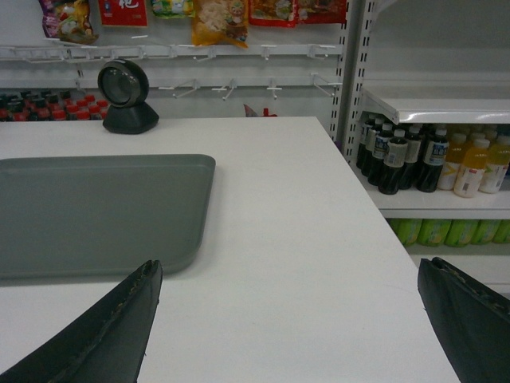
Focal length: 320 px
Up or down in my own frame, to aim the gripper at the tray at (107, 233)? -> Down.
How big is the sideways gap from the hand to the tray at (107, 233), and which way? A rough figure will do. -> 7 inches to the left.
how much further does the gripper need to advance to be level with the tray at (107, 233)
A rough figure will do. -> Around 8 inches.
